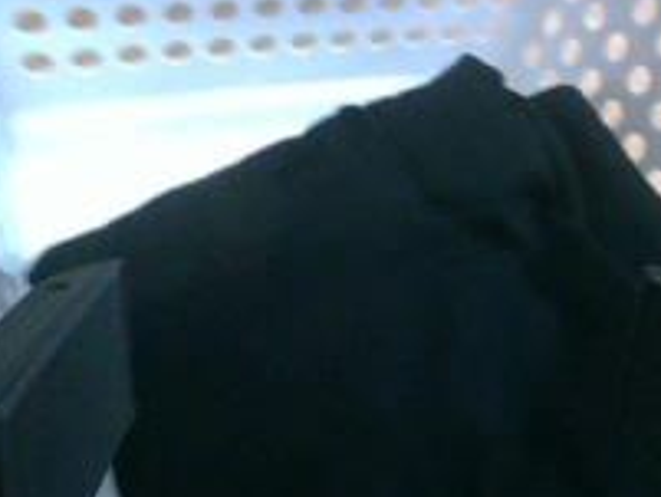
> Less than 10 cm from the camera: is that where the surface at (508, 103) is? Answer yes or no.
no
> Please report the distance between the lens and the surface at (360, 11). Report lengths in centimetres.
about 24.9 cm
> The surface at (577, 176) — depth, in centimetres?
about 21.7 cm
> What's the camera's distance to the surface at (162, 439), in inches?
about 6.1 in
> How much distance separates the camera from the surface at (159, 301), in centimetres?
about 16.6 cm
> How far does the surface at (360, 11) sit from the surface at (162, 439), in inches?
about 6.4 in
